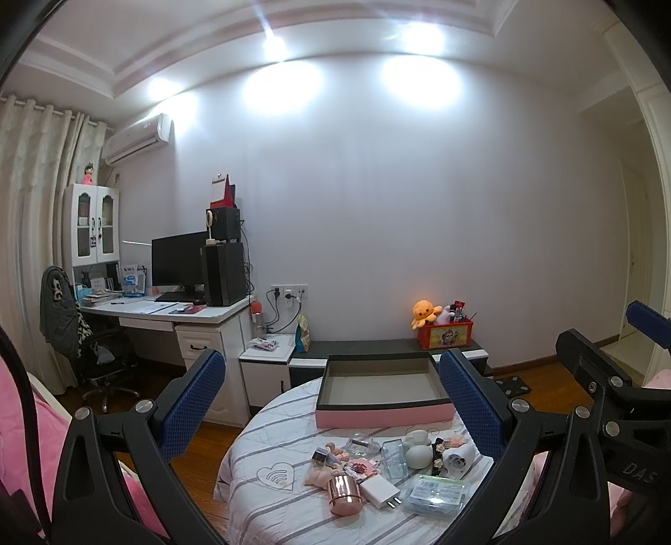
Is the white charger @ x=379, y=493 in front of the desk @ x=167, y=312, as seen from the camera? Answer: yes
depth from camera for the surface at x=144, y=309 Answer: 132 centimeters
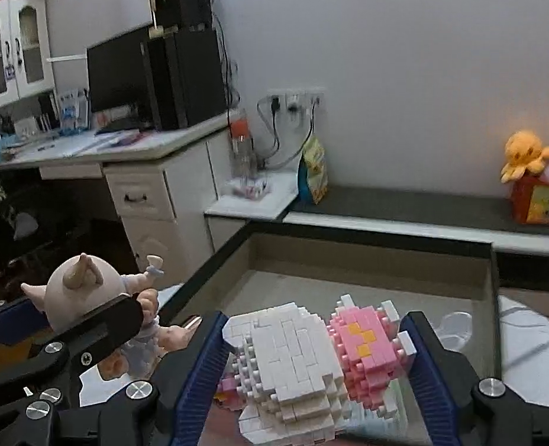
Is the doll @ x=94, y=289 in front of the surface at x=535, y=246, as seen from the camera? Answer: yes
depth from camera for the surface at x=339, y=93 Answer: 125 centimeters
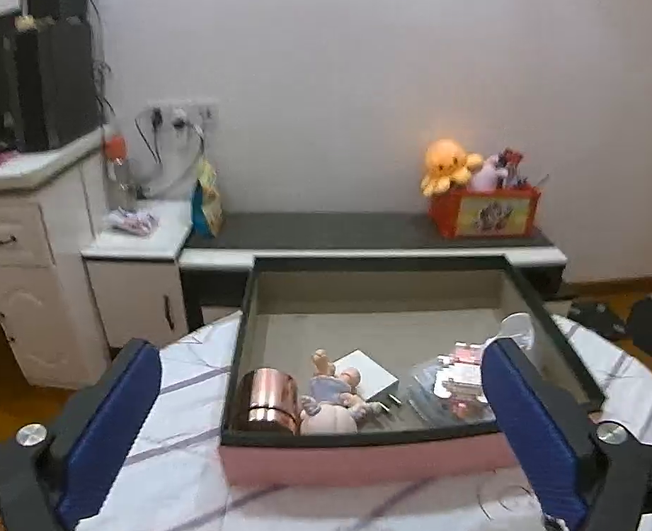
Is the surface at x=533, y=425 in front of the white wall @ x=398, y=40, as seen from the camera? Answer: yes
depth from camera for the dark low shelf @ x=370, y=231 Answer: 133 centimeters
